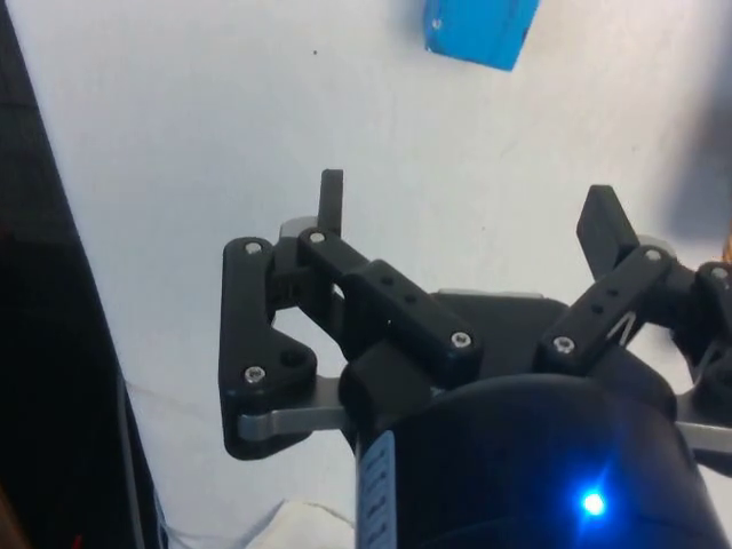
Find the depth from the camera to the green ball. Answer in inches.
There isn't a green ball in this view.
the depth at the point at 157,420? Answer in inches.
around 26.3 inches
